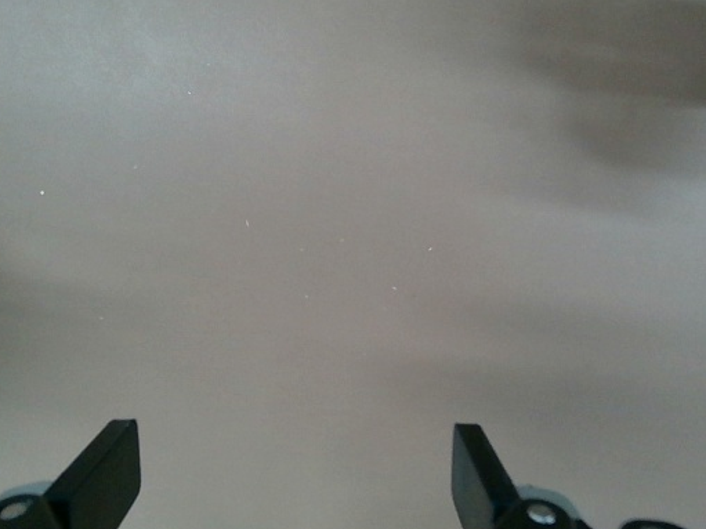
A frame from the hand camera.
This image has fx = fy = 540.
Input: depth check: the spot at pixel (101, 22) vs the spot at pixel (163, 433), which is farther
Output: The spot at pixel (163, 433).
Input: Tell me how far into the scene the spot at pixel (31, 94) sits, measured from the camera. In mm, please. Roughly is fine.
Output: About 531 mm.
Input: What's the distance between the spot at pixel (163, 433) and the spot at pixel (184, 424) (mm)? Roughly is fine.
Output: About 27 mm.
